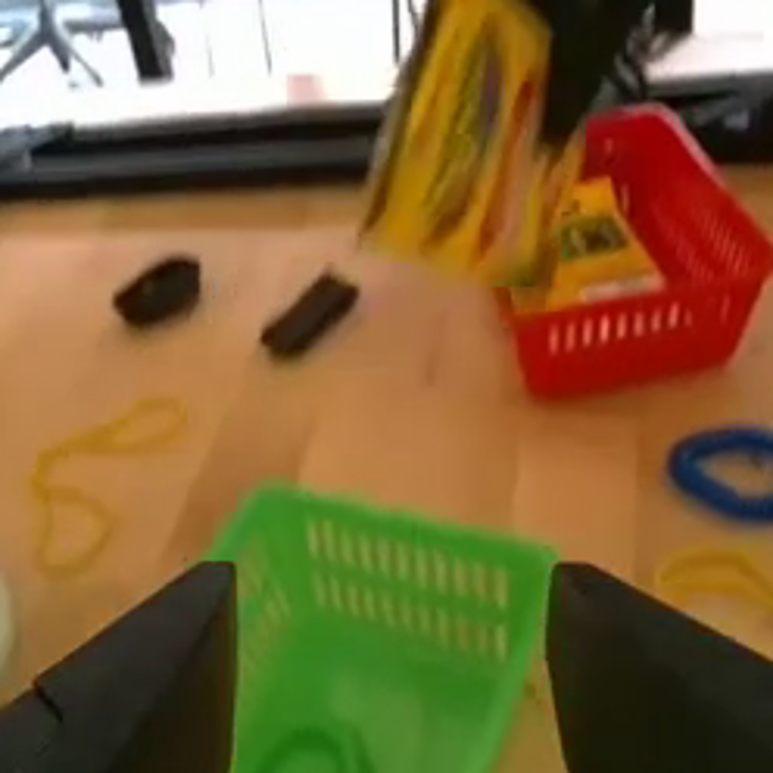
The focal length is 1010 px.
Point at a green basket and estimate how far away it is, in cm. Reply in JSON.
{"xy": [394, 600], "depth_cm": 35.5}
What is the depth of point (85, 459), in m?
0.480
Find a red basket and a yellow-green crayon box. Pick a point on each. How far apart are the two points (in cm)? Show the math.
Red basket: pixel (609, 344), depth ≈ 42.4 cm
Yellow-green crayon box: pixel (469, 185), depth ≈ 27.0 cm
Offset across the image ≈ 9.0 cm
Depth offset = 42.4 − 27.0 = 15.4 cm
Total distance = √(offset across the image² + depth offset²) = √(9.0² + 15.4²) = 17.8 cm
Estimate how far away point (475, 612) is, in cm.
33.9
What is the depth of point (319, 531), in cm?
35.5
